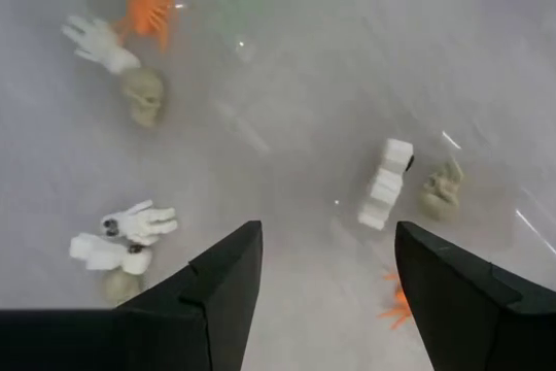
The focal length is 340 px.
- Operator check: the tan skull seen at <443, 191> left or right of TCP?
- I'm going with right.
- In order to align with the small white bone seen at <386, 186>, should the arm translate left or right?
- From what I can see, right.
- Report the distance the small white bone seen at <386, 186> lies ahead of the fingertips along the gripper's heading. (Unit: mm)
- Something like 33 millimetres.
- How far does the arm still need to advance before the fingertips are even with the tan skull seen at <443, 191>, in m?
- 0.026 metres from the fingertips.
